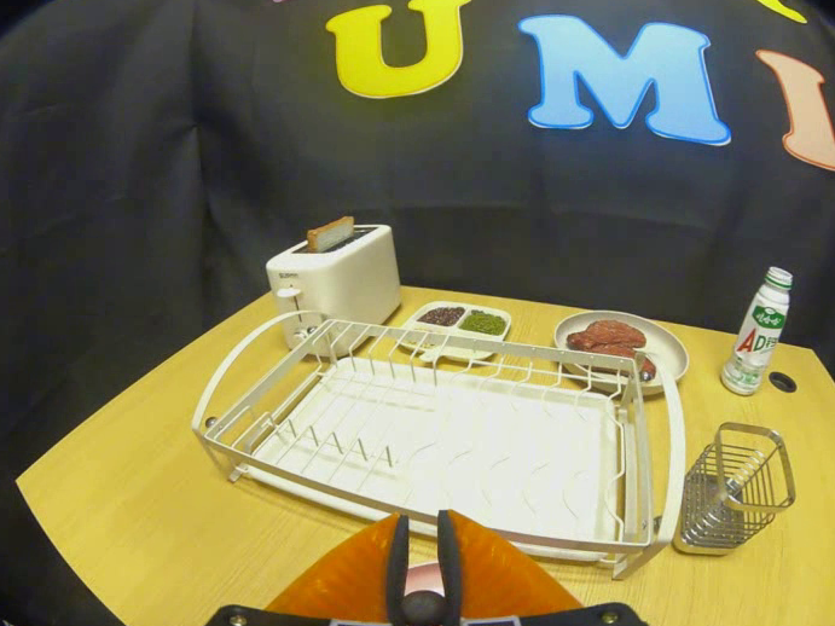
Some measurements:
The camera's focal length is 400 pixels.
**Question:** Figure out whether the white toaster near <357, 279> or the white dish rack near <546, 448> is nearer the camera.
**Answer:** the white dish rack

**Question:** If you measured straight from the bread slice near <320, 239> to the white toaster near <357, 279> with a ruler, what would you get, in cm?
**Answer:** roughly 9.2 centimeters

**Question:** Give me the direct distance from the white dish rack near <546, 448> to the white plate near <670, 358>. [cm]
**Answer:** roughly 29.3 centimeters

